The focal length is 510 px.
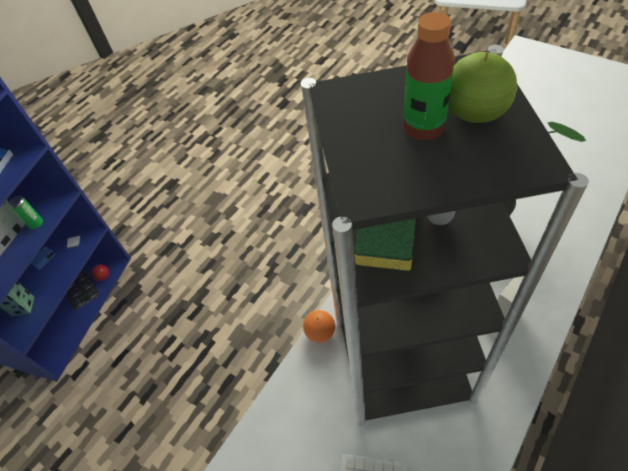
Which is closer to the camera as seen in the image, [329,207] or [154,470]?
[329,207]

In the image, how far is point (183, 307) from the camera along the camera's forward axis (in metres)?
2.17

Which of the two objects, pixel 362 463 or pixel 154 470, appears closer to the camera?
pixel 362 463

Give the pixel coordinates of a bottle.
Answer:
(429, 78)

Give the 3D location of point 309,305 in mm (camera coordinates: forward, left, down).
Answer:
(2117, 17, 293)

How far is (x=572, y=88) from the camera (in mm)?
1605

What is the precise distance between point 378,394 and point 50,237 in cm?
166.4

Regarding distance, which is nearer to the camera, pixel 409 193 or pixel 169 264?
pixel 409 193

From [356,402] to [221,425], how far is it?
1085 millimetres

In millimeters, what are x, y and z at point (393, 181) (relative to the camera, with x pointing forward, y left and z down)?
(536, -85, -58)

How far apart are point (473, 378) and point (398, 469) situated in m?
0.26

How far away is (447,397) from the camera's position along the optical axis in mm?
1076

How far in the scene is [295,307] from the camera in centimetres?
211.9

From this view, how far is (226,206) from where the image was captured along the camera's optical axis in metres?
2.48

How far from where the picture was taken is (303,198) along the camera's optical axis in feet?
8.06

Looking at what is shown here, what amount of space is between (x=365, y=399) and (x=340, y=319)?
18.6 cm

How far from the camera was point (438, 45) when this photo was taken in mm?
480

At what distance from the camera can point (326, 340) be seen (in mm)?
1162
